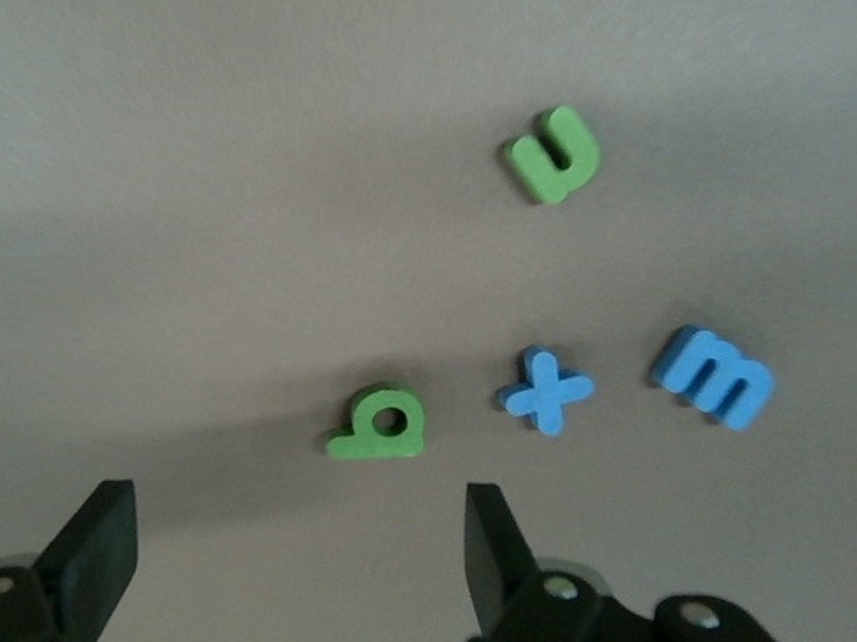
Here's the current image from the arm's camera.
how far left-right is the small blue cross-shaped letter relative to the hand
a) 78 mm to the right
b) 78 mm to the left
a

How far does the hand need to go straight ahead to be even with the small blue cross-shaped letter?
a) 38 mm
b) 61 mm
c) 24 mm
d) 15 mm
b

wrist camera vertical offset from the gripper's centerline to the small blue cross-shaped letter
19 mm up.

